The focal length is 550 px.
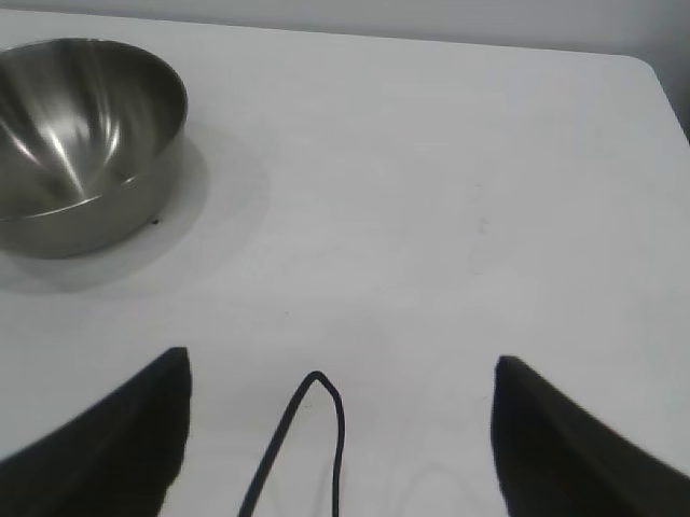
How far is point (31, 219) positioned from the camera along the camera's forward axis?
358 mm

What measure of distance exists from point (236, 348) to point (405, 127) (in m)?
0.287

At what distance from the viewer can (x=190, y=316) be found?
40.1 cm

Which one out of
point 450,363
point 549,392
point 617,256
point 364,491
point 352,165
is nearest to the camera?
point 549,392

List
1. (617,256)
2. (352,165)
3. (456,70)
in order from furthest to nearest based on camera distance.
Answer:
(456,70), (352,165), (617,256)

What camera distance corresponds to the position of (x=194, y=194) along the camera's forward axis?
1.589 ft

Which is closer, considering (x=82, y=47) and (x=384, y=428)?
(x=384, y=428)

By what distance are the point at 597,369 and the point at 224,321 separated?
0.261 m

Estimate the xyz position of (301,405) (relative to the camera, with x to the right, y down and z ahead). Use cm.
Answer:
(-3.0, 10.3, 35.8)

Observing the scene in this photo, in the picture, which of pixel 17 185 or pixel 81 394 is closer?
pixel 81 394

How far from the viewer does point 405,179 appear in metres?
0.502

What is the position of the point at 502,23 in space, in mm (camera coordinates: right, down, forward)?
(188, -273, 680)

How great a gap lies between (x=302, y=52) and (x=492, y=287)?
14.82 inches

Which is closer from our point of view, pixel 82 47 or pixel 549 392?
pixel 549 392

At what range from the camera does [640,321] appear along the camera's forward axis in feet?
1.332

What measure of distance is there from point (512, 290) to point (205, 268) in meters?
0.237

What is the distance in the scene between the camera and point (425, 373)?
37.5 centimetres

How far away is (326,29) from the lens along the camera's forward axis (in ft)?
2.365

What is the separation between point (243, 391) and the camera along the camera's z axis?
1.193 ft

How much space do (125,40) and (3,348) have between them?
1.385 ft

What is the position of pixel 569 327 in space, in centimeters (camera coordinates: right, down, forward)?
(15.9, 5.9, 40.1)

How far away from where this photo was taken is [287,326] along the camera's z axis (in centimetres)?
39.7

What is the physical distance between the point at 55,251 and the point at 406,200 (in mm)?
279
